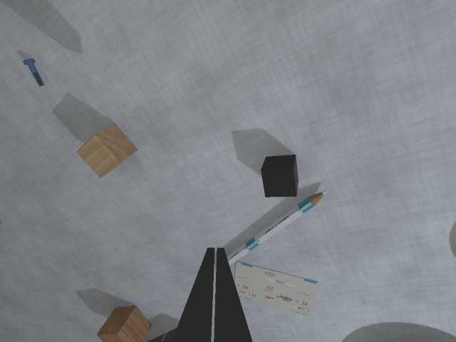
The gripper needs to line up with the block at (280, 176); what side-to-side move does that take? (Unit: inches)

1.8 in to the right

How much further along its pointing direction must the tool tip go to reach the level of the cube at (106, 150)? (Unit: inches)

~4.0 in

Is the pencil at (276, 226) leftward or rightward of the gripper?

right

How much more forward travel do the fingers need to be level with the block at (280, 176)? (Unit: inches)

~2.7 in

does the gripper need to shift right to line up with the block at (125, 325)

no

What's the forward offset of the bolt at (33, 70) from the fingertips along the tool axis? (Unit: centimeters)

~14.8 cm

